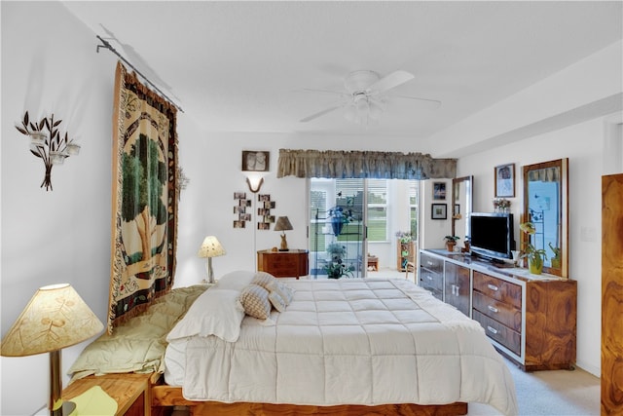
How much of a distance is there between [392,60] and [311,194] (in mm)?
2625

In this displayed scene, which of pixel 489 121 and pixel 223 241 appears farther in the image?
pixel 223 241

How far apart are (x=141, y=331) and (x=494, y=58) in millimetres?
3094

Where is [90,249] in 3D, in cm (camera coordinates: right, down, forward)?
(-138, 26, 192)

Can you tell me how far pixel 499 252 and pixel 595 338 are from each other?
3.68 feet

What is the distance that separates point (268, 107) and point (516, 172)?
295 centimetres

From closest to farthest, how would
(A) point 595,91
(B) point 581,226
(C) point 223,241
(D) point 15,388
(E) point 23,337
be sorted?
(E) point 23,337
(D) point 15,388
(A) point 595,91
(B) point 581,226
(C) point 223,241

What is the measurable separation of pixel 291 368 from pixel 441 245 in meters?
3.77

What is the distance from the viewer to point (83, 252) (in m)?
1.86

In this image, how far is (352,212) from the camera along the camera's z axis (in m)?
4.76

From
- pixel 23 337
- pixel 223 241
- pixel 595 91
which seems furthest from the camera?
pixel 223 241

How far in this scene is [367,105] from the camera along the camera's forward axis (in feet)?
8.05

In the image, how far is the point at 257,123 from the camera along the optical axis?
3.96 meters

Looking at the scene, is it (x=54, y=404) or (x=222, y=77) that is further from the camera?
(x=222, y=77)

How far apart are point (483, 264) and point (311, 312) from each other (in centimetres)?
227

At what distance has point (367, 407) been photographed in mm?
1970

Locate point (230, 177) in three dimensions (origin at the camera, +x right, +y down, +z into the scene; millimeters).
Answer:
(-1176, -437, 4445)

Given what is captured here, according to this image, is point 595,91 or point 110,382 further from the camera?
point 595,91

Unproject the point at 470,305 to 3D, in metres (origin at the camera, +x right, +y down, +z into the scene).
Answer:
(1.85, 1.13, 3.57)

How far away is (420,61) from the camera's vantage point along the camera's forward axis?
2.30 meters

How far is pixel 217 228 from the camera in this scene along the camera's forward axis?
4.43m

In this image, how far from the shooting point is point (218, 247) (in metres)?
3.48

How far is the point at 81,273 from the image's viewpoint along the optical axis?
1841 millimetres
